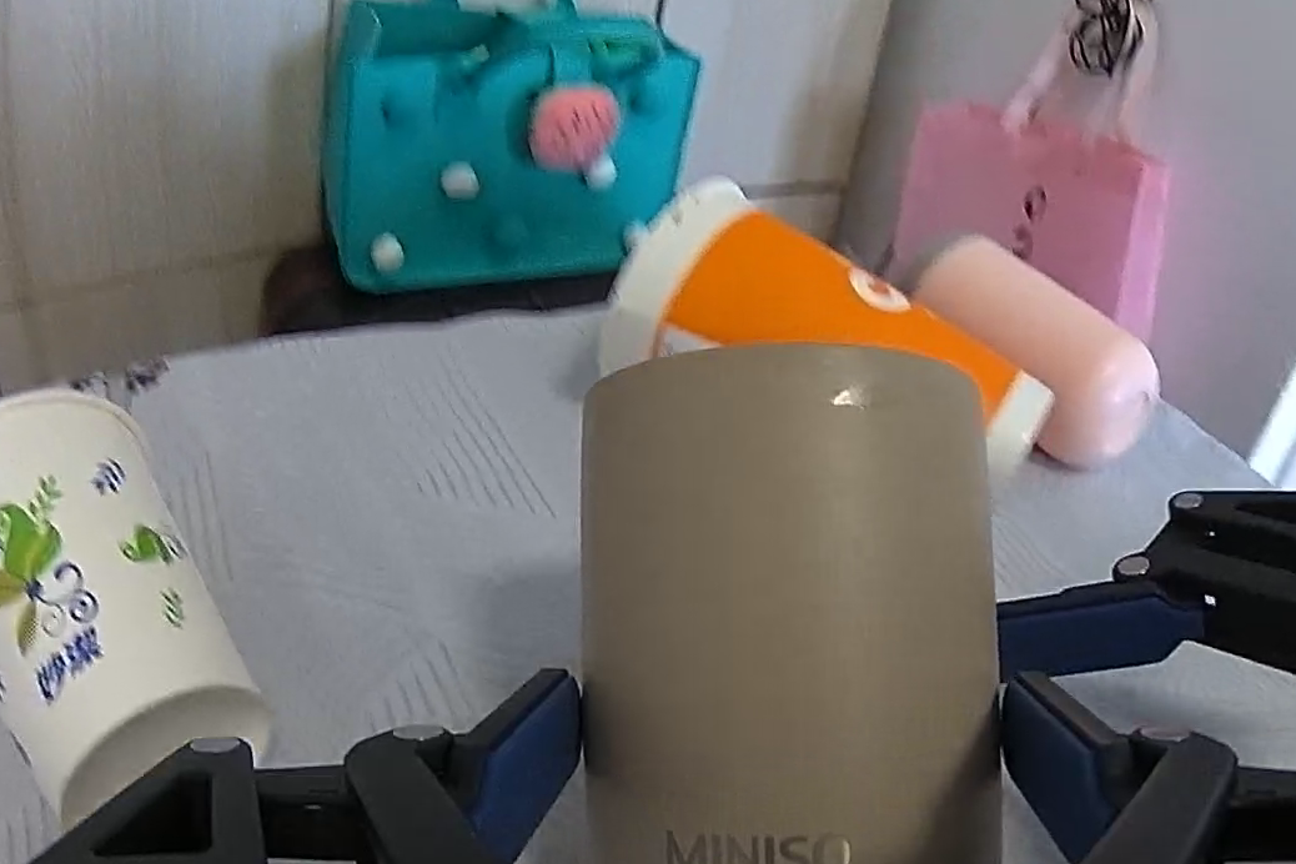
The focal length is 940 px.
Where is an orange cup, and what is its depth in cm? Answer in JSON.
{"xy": [713, 275], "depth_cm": 28.2}
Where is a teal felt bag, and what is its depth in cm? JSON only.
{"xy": [492, 145], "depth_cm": 63.8}
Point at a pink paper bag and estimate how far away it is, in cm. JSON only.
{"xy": [1060, 190], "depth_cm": 86.8}
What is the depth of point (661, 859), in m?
0.116
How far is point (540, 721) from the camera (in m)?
0.118
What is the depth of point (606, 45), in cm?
64.9
